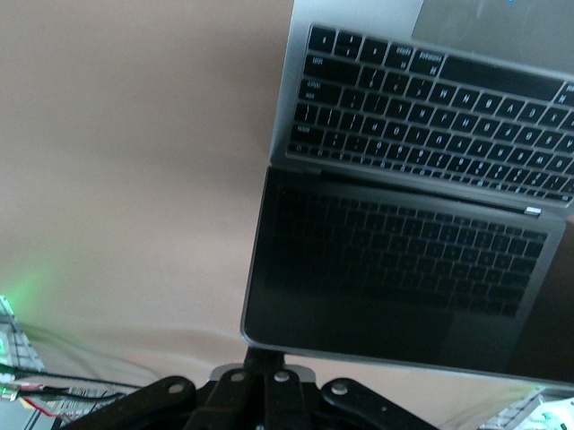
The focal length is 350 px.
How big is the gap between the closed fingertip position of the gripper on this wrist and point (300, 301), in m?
0.027

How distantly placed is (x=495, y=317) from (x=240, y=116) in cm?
23.0

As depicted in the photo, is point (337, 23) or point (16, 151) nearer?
point (337, 23)

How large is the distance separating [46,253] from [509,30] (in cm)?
49.4

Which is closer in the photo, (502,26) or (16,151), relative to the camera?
(502,26)

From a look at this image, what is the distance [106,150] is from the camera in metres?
0.311

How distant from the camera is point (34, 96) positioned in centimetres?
28.1

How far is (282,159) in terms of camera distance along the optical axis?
0.307 m

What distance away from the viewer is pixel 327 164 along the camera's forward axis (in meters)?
0.308

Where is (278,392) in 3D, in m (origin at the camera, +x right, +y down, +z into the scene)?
(-0.004, 0.054, 0.108)

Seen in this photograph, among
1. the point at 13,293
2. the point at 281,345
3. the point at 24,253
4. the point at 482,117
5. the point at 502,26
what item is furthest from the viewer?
the point at 13,293

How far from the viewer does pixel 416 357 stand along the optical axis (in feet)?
0.508

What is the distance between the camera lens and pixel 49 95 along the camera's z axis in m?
0.281

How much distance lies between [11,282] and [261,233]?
406 mm

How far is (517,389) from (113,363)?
675 mm

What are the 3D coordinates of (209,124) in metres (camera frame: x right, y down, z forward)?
(-0.068, -0.080, 0.293)

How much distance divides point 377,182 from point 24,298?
47.4 cm

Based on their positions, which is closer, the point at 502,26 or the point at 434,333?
the point at 434,333

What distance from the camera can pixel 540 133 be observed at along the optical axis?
28.4cm

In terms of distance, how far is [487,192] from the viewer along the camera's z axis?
32.3cm

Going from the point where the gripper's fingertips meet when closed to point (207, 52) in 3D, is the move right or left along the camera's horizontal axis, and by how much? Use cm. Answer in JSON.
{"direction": "left", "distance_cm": 5.1}

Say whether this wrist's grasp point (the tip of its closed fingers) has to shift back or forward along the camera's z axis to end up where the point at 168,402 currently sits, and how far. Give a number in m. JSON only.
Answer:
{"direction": "back", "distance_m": 0.062}

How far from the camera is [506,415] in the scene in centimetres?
65.0

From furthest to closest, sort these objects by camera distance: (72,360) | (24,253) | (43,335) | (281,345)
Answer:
1. (72,360)
2. (43,335)
3. (24,253)
4. (281,345)

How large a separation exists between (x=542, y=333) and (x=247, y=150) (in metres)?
0.245

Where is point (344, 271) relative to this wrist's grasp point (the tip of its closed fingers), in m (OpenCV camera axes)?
(0.042, -0.032, 0.037)

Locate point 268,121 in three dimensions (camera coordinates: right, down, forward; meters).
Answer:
(-0.018, -0.081, 0.290)
